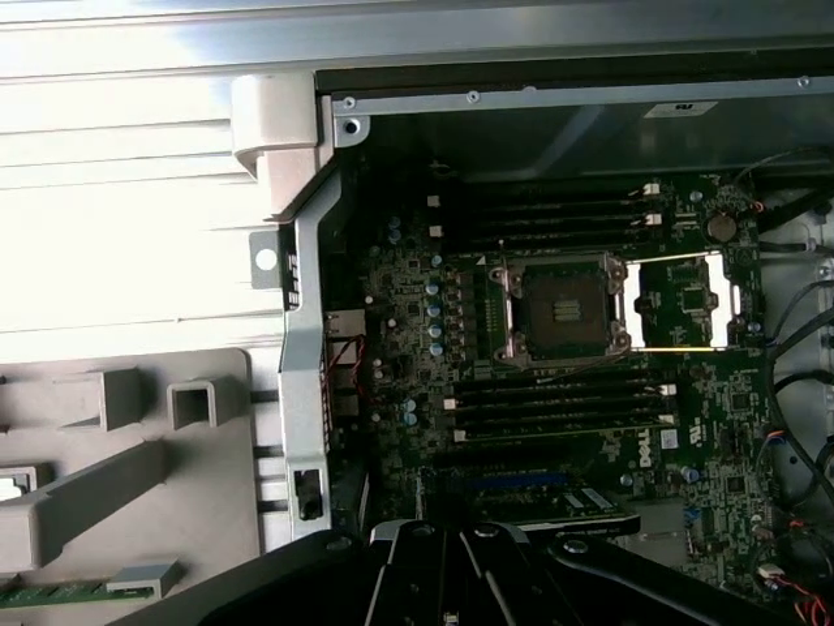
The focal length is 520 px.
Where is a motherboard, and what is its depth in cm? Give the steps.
Location: (551, 371)
Edges: (543, 186), (550, 531)
Size in the image = √((550 - 543)² + (531 - 186)²) = 345 px
Actual size ≈ 22.4 cm
Depth = focal length · actual size / size in the image = 520 · 22.4 / 345 = 33.8 cm
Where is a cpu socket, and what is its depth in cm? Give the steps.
Location: (563, 300)
Edges: (503, 314), (624, 307)
Size in the image = √((624 - 503)² + (314 - 307)²) = 121 px
Actual size ≈ 8.4 cm
Depth = focal length · actual size / size in the image = 520 · 8.4 / 121 = 36.1 cm
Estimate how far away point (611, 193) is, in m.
0.36
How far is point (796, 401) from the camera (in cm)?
37.6
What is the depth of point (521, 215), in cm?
35.8
